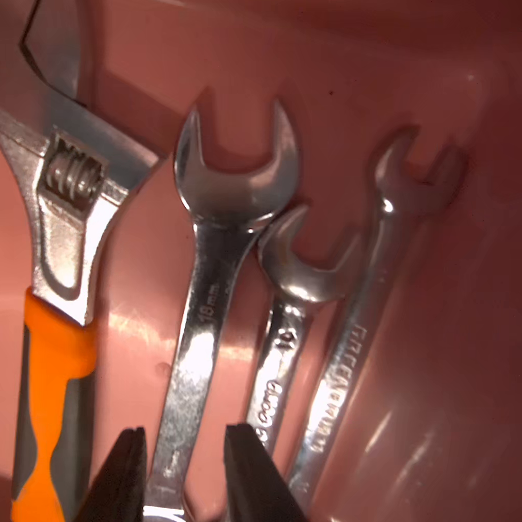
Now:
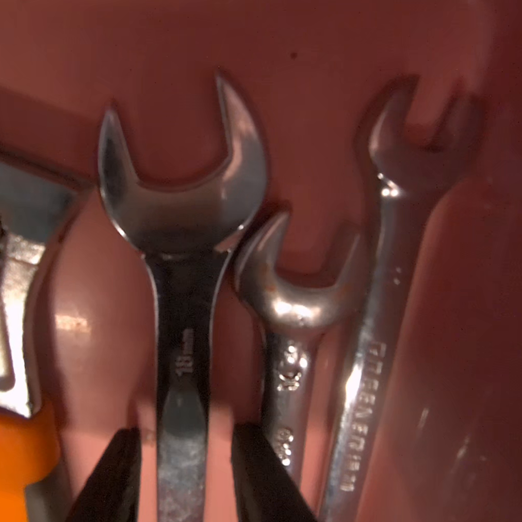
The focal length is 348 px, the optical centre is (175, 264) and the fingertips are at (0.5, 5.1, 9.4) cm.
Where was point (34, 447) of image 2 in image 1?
[82, 349]
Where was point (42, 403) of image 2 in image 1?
[94, 317]
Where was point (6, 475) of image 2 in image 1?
[57, 366]
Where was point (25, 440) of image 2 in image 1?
[77, 341]
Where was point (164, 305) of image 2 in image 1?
[202, 262]
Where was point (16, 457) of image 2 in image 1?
[67, 353]
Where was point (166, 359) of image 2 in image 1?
[194, 305]
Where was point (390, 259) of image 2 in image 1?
[379, 262]
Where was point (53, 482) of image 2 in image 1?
[89, 383]
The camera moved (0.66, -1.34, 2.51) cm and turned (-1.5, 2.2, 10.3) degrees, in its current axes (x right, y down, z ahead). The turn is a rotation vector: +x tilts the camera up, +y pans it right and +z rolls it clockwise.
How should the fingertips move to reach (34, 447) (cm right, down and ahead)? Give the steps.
In image 1: (82, 349)
Lens distortion: small
Without the rotation = (82, 349) rotated by (1.5, -2.2, -10.3) degrees = (84, 357)
Disparity in y = 357 − 447 = -90 px
Pixels from centre = 357 − 264 = 93 px
Depth = (focal length × move down − pixels from centre × move ahead) ÷ disparity = (348 × (-1.34) − 93 × 2.51) ÷ (-90) = (-466.32 − 233.43) ÷ (-90) = -699.75 ÷ (-90) = 7.8 cm
Right of the camera ≈ -3.2 cm
Down from the camera ≈ 3.8 cm
From the fingertips = (right, down, depth) − fingertips = (-3.2, 3.8, 7.8) − (0.5, 5.1, 9.4) = (-3.7, -1.3, -1.6) cm
Is that point where the fingertips would close? no
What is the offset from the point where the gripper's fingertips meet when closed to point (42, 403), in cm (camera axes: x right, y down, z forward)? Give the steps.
In image 1: (94, 317)
Lens distortion: small
Without the rotation = (94, 317) rotated by (1.5, -2.2, -10.3) degrees = (90, 323)
Disparity in y = 323 − 403 = -80 px
Pixels from centre = 323 − 264 = 59 px
Depth = (focal length × move down − pixels from centre × move ahead) ÷ disparity = (348 × (-1.34) − 59 × 2.51) ÷ (-80) = (-466.32 − 148.09) ÷ (-80) = -614.41 ÷ (-80) = 7.7 cm
Right of the camera ≈ -2.9 cm
Down from the camera ≈ 2.9 cm
From the fingertips = (right, down, depth) − fingertips = (-2.9, 2.9, 7.7) − (0.5, 5.1, 9.4) = (-3.4, -2.2, -1.7) cm
Is that point where the fingertips would close? no
